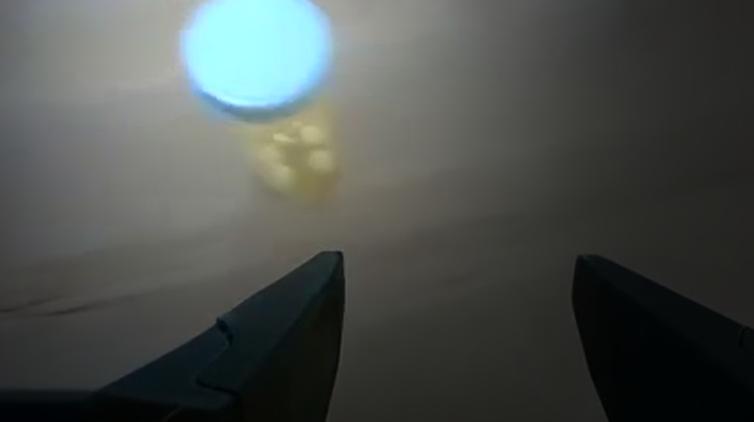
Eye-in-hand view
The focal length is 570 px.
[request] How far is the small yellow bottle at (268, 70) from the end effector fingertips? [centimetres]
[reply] About 5.4 cm.
